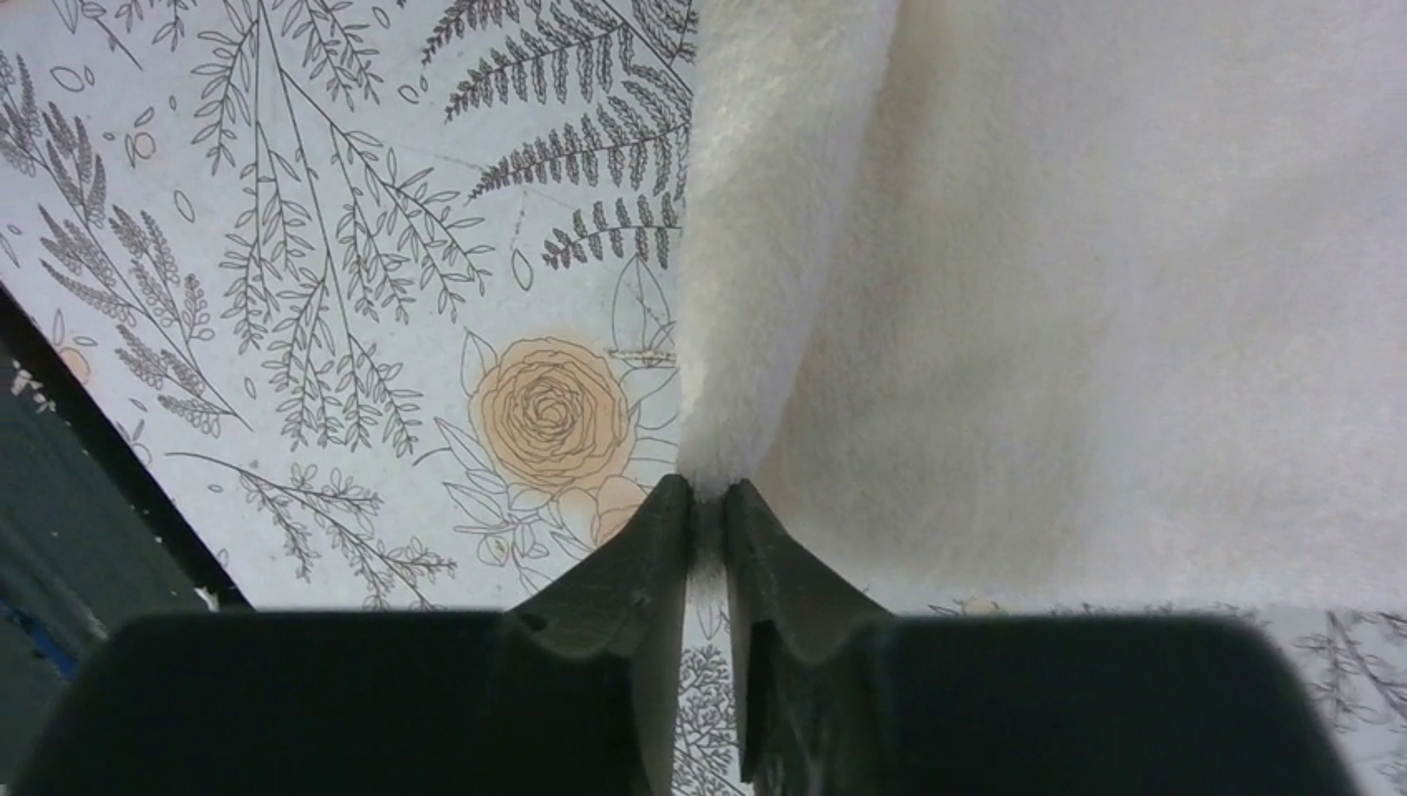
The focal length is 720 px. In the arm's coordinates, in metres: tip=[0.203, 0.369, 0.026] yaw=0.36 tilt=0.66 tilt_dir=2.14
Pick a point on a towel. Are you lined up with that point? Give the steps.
Towel: at (1042, 249)
Where the gripper would land if it went straight down: (719, 462)
Error right in the image ≈ 0.065 m
Error up in the image ≈ 0.048 m
Image right, in the arm's axes = (cos(yaw), sin(yaw)) = (cos(0.36), sin(0.36)) = (0.936, 0.352)
Image up, in the arm's axes = (-sin(yaw), cos(yaw)) = (-0.352, 0.936)
Move = error right × image right + error up × image up = 0.065 × (0.936, 0.352) + 0.048 × (-0.352, 0.936) = (0.044, 0.068) m
Target = tip + move = (0.203, 0.369) + (0.044, 0.068) = (0.247, 0.437) m
Length of the move = √(0.044² + 0.068²) = 0.081 m
Lined up (within 0.02 m)? 0.081 ≥ 0.02, so no
